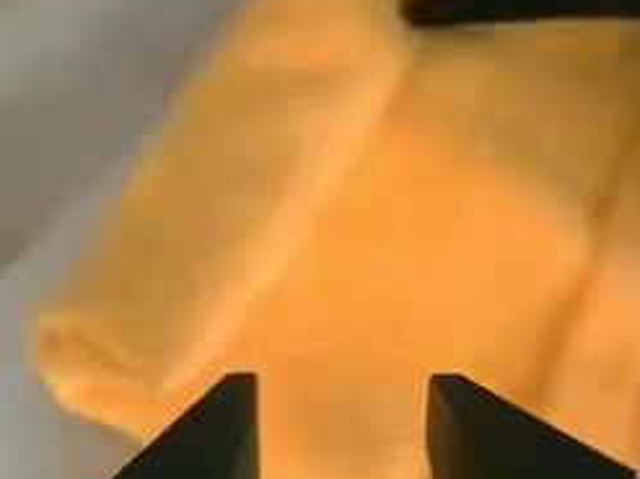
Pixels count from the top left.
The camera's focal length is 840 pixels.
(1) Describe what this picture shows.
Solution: A blurry close-up shows yellow-orange fabric on a greyish surface, with two dark gripper fingers at the bottom edge and a dark object at the top.
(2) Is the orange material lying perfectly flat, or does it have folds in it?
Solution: It has folds in it.
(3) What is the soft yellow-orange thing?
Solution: A piece of cloth
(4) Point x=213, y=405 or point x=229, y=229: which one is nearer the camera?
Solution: point x=213, y=405
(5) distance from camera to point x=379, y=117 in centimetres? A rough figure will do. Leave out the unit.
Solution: 20
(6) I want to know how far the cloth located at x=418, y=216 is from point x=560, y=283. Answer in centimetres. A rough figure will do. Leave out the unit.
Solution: 4
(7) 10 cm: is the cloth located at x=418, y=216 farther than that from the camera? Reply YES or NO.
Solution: YES
